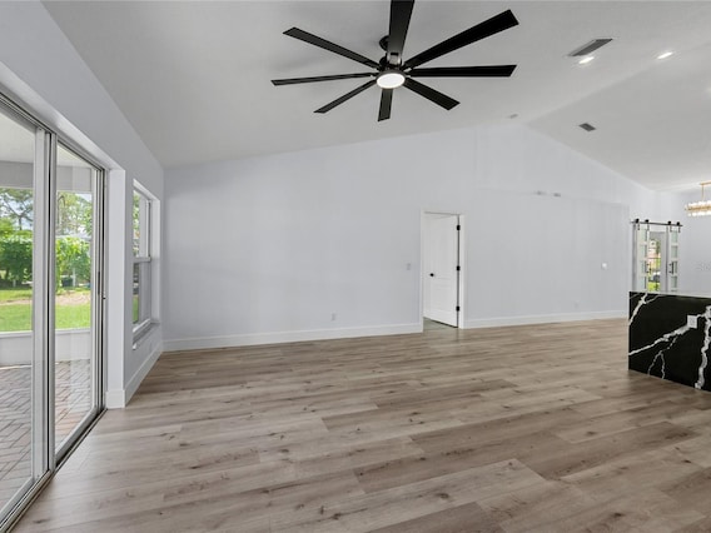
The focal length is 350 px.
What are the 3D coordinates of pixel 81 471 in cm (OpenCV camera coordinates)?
(-160, 120, 196)

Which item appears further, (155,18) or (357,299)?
(357,299)

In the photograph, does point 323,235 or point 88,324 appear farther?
point 323,235

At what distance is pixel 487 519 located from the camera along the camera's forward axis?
66.7 inches

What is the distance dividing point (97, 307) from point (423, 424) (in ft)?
8.92

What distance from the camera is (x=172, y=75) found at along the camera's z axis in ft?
7.76

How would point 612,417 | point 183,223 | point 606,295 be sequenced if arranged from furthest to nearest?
point 606,295, point 183,223, point 612,417

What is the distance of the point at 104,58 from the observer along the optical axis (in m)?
1.99

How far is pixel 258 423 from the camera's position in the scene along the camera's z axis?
2616mm

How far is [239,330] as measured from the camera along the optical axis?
4.87m

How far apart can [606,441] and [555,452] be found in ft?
1.53

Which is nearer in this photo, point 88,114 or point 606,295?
point 88,114

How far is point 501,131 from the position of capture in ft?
21.3

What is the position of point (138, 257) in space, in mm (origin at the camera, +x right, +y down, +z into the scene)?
(-2448, -106, 3799)

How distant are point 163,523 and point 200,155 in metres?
3.87

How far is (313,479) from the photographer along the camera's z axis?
1959 millimetres

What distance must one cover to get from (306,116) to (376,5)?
69.4 inches

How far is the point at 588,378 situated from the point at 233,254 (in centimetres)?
452

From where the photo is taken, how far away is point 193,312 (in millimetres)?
4643

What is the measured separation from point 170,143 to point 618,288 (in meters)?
8.96

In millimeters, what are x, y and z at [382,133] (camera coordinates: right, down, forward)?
(380, -1938, 5069)

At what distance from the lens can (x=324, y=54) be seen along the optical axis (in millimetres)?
2570

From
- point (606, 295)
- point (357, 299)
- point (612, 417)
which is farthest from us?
point (606, 295)
